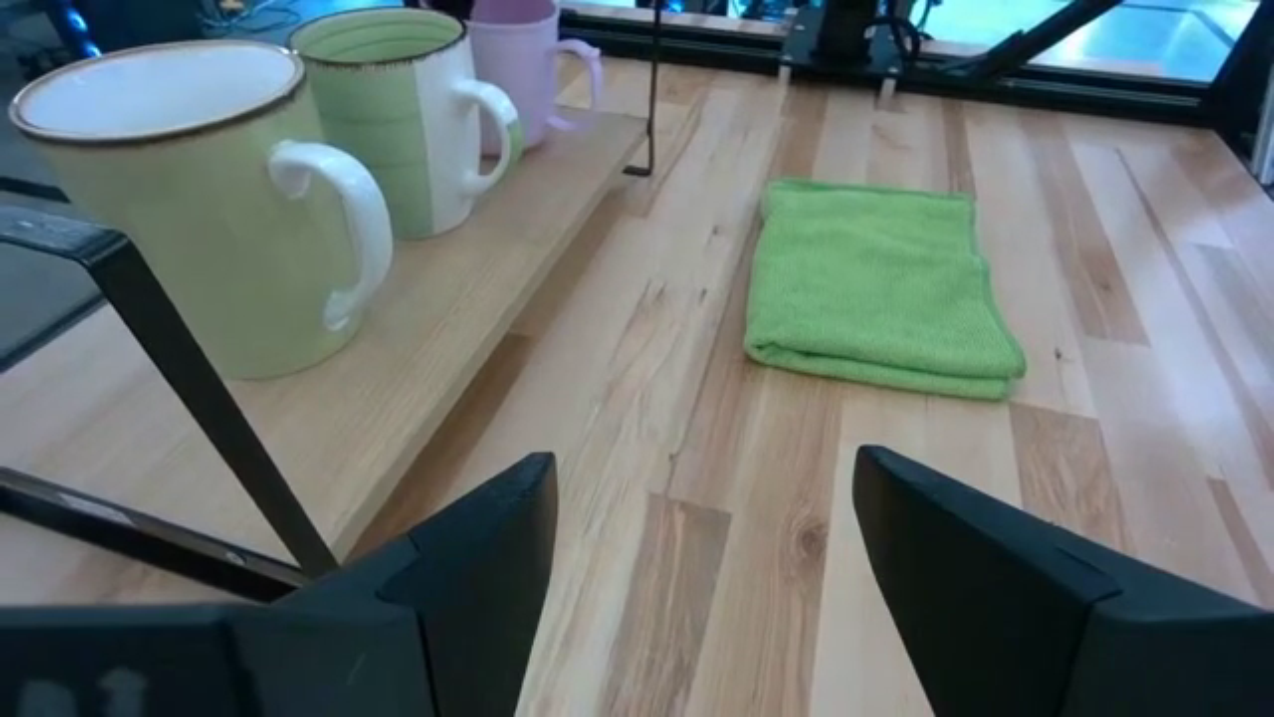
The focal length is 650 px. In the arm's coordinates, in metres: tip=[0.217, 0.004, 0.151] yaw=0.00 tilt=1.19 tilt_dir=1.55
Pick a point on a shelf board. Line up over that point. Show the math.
Shelf board: at (100, 435)
Spot straight below the gripper: below the image
Error right in the image ≈ -0.235 m
Error up in the image ≈ 0.112 m
Image right, in the arm's axes = (cos(yaw), sin(yaw)) = (cos(0.00), sin(0.00)) = (1.000, 0.000)
Image up, in the arm's axes = (-sin(yaw), cos(yaw)) = (0.000, 1.000)
Move = error right × image right + error up × image up = -0.235 × (1.000, 0.000) + 0.112 × (0.000, 1.000) = (-0.235, 0.112) m
Target = tip + move = (0.217, 0.004) + (-0.235, 0.112) = (-0.018, 0.116) m
Distance to move = √((-0.235)² + 0.112²) = 0.260 m
Lined up before the move (within 0.02 m)? 0.260 ≥ 0.02, so no
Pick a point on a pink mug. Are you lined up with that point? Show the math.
Pink mug: at (514, 48)
Spot straight below the gripper: below the image
Error right in the image ≈ -0.089 m
Error up in the image ≈ 0.358 m
Image right, in the arm's axes = (cos(yaw), sin(yaw)) = (cos(0.00), sin(0.00)) = (1.000, 0.000)
Image up, in the arm's axes = (-sin(yaw), cos(yaw)) = (0.000, 1.000)
Move = error right × image right + error up × image up = -0.089 × (1.000, 0.000) + 0.358 × (0.000, 1.000) = (-0.089, 0.358) m
Target = tip + move = (0.217, 0.004) + (-0.089, 0.358) = (0.128, 0.362) m
Distance to move = √((-0.089)² + 0.358²) = 0.369 m
Lined up (within 0.02 m)? 0.369 ≥ 0.02, so no
